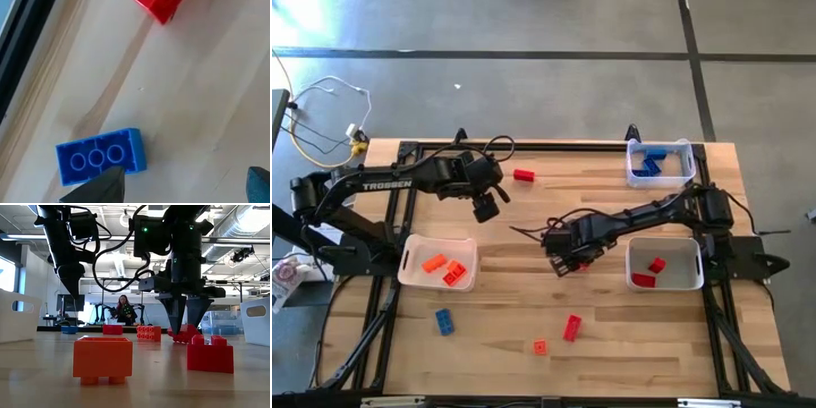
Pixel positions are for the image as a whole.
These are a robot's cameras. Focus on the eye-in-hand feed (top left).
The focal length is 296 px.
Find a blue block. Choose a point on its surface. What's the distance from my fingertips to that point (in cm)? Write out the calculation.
Where the fingertips would meet: at (191, 181), depth ≈ 11.0 cm
Blue block: at (101, 157), depth ≈ 22.1 cm
Ahead = object depth - fingertip depth = 22.1 - 11.0 = 11.1 cm
Right of the fingertips ≈ -5.7 cm
Down from the fingertips ≈ 0.1 cm
Total distance = √(ahead² + right² + down²) = √(11.1² + (-5.7)² + 0.1²) = 12.5 cm
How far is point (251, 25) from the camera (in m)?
0.203
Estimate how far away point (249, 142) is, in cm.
20.2
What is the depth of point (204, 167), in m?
0.211
